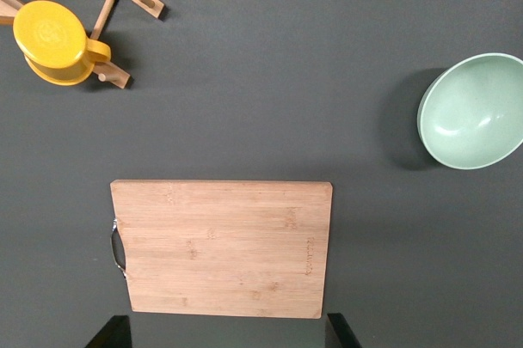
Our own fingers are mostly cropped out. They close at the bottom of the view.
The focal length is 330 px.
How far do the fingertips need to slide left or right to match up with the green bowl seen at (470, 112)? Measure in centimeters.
29.8 cm right.
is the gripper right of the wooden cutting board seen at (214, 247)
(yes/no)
Yes.
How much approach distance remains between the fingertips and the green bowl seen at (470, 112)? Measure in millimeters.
286 mm.
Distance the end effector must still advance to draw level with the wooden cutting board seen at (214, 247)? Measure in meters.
0.361 m.
